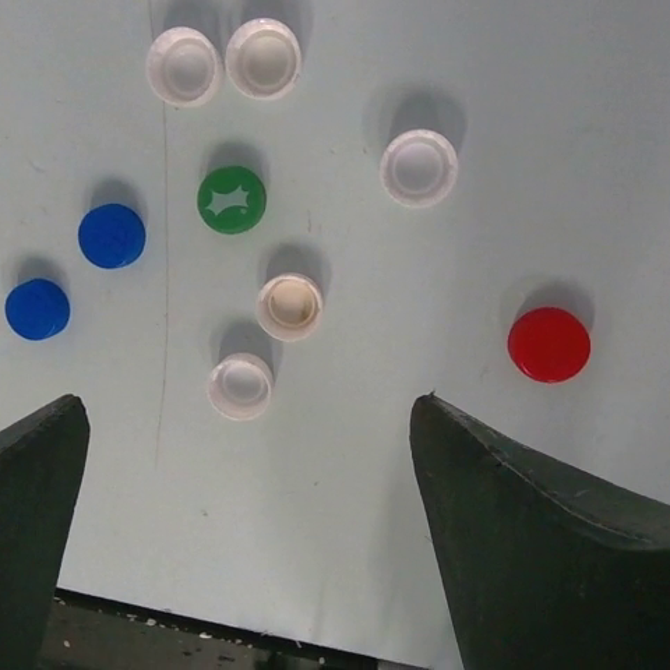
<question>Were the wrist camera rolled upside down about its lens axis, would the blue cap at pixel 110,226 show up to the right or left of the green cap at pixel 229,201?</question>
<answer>Right.</answer>
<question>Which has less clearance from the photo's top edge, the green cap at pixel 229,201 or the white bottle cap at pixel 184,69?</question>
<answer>The white bottle cap.</answer>
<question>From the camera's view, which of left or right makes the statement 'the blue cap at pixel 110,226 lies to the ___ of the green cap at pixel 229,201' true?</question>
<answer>Left.</answer>
